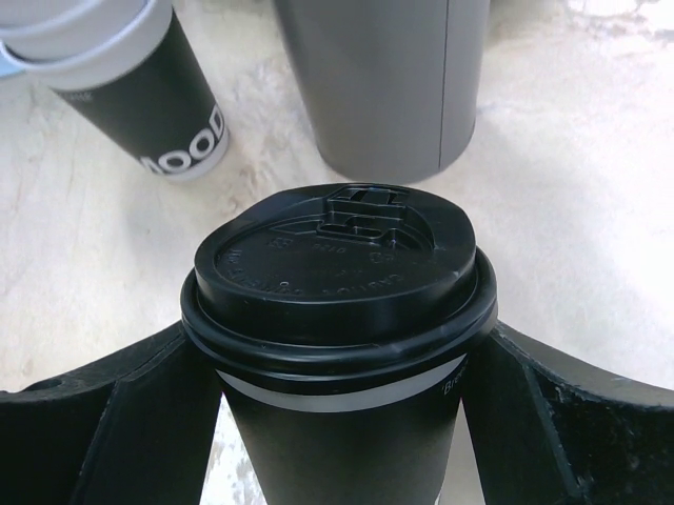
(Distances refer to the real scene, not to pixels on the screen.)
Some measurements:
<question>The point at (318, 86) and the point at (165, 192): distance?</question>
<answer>15.0 centimeters</answer>
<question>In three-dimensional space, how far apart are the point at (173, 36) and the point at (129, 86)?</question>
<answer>3.6 centimeters</answer>
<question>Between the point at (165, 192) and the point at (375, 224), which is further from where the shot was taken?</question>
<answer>the point at (165, 192)</answer>
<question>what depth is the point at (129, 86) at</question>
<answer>20.8 centimeters</answer>
